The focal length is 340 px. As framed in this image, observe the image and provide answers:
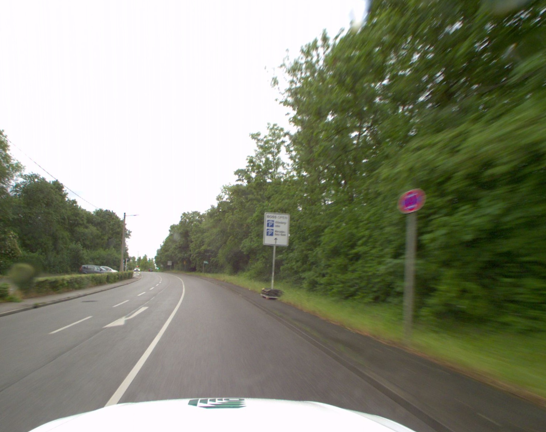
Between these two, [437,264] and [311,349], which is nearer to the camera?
[311,349]

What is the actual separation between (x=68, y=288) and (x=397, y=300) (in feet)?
61.3

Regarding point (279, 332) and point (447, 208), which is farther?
point (447, 208)

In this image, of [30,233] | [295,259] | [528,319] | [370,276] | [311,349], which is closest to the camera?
[311,349]

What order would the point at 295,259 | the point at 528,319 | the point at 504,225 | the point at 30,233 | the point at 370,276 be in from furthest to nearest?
the point at 30,233 > the point at 295,259 > the point at 370,276 > the point at 504,225 > the point at 528,319

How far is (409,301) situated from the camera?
9790mm

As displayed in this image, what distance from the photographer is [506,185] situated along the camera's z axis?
10.2 meters

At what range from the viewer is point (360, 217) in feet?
45.1

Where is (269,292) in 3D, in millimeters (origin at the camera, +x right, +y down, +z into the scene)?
(-244, 3631, 16427)

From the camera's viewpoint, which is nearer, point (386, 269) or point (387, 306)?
point (386, 269)

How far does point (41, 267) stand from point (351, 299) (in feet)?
155

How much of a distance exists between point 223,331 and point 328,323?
9.18ft

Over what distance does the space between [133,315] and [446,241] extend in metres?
8.96

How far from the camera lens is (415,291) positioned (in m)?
11.3

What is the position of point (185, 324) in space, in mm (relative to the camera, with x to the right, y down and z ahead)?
(-2412, 2935, 8985)

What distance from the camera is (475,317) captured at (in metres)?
8.91

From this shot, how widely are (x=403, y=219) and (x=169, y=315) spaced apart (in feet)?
24.1

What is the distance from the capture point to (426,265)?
372 inches

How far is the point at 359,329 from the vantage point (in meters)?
8.20

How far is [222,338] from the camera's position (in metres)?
7.20

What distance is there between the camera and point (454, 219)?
375 inches

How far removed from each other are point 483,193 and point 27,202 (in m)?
54.1

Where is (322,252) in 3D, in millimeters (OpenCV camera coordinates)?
(2229, 1803, 17190)
